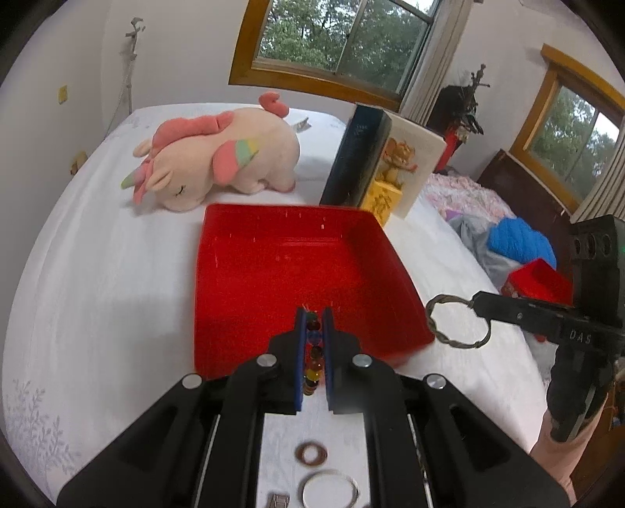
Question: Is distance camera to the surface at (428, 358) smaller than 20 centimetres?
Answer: no

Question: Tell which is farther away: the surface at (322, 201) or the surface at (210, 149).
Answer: surface at (322, 201)

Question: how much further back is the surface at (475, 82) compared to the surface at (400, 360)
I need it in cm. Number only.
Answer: 119.3

